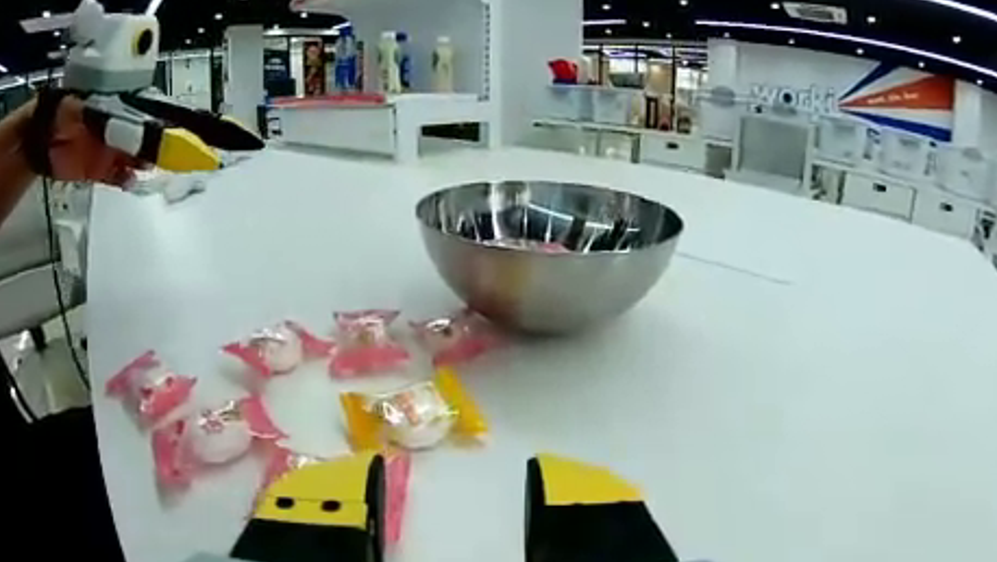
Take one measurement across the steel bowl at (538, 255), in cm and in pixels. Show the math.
Actual size ≈ 15.6 cm
Opposite edges: (432, 257), (671, 257)
Apparent size = 671 - 432 = 239 px
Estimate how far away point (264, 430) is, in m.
0.212
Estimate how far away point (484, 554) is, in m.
0.158
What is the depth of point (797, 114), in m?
1.699
